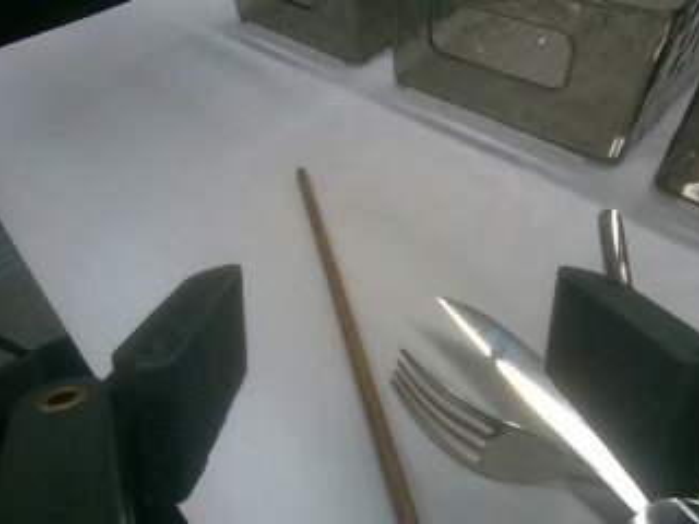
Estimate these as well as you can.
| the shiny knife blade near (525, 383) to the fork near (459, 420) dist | 1.1 inches. |
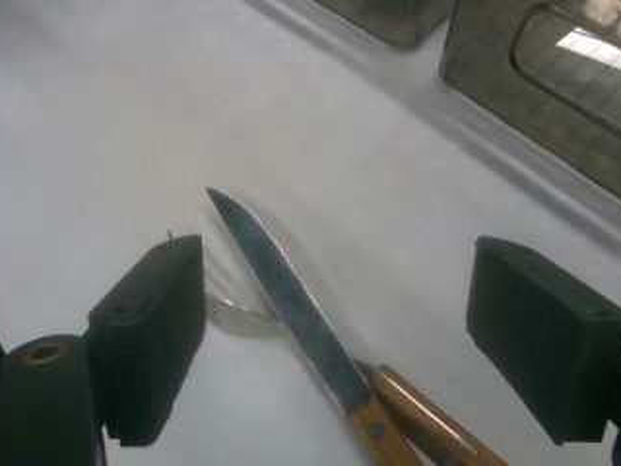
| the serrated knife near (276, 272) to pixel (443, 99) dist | 4.9 inches. |
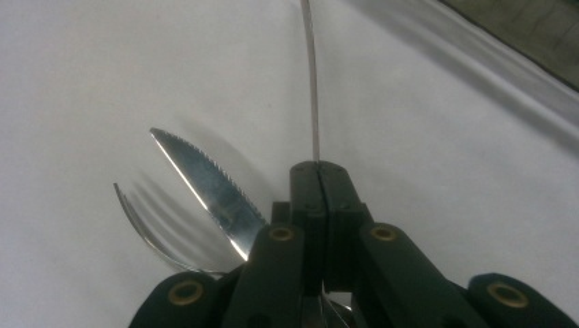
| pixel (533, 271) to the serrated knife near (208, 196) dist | 5.1 inches. |
